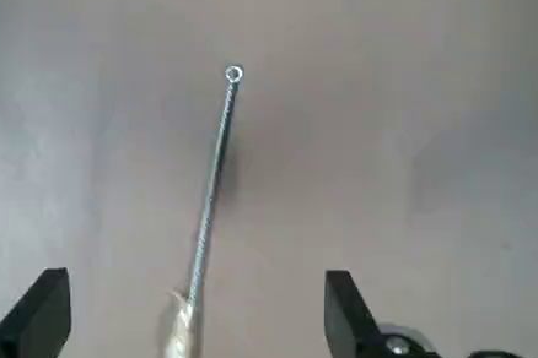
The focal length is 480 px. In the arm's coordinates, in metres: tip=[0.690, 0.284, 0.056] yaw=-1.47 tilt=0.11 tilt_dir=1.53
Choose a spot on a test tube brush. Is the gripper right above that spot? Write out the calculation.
Test tube brush: at (213, 172)
Where the gripper would land: (218, 229)
Gap right in the image ≈ -0.003 m
Gap up in the image ≈ 0.024 m
Image right, in the arm's axes = (cos(yaw), sin(yaw)) = (cos(-1.47), sin(-1.47)) = (0.101, -0.995)
Image up, in the arm's axes = (-sin(yaw), cos(yaw)) = (0.995, 0.101)
Move = gap right × image right + gap up × image up = -0.003 × (0.101, -0.995) + 0.024 × (0.995, 0.101) = (0.024, 0.005) m
New position = tip + move = (0.690, 0.284) + (0.024, 0.005) = (0.714, 0.289) m
Length of the move = √(0.024² + 0.005²) = 0.025 m
Lined up (within 0.02 m)? 0.025 ≥ 0.02, so no
